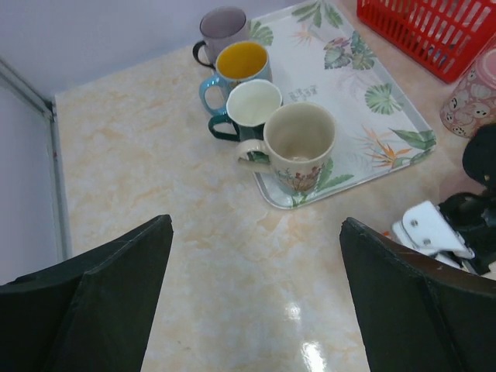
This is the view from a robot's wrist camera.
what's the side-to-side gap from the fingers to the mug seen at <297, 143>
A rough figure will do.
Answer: Should be 7 cm to the right.
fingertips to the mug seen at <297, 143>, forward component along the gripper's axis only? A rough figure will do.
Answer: 27 cm along the approach axis.
